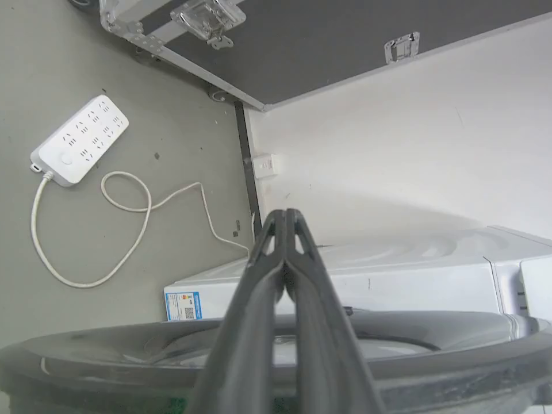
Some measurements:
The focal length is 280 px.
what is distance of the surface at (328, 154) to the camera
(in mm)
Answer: Roughly 1162 mm.
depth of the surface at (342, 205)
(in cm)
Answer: 112.7 cm from the camera.
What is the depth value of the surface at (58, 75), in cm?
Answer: Its depth is about 65.1 cm.
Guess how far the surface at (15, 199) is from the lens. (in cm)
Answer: About 52.2 cm.
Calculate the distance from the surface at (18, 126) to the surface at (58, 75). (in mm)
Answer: About 171 mm.
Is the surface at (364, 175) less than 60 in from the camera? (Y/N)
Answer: Y.
